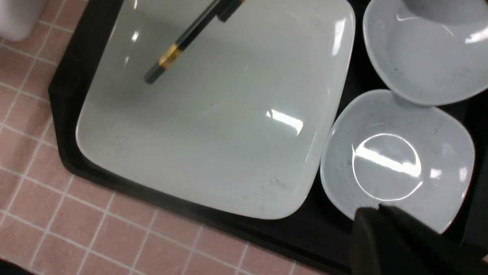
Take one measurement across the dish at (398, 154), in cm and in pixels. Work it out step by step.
Actual size ≈ 13.3 cm
Opposite edges: (327, 139), (466, 189)
Size in pixels = √((466 − 327)² + (189 − 139)²) = 148 px
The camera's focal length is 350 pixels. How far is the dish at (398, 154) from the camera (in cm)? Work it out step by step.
Distance from the camera = focal length × actual size / size in pixels = 350 × 13.3 / 148 = 31.5 cm
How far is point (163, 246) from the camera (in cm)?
34.7
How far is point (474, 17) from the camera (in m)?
0.34
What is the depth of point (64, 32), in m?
0.38
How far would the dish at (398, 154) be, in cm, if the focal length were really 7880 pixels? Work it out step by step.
Distance from the camera = focal length × actual size / size in pixels = 7880 × 13.3 / 148 = 708.1 cm
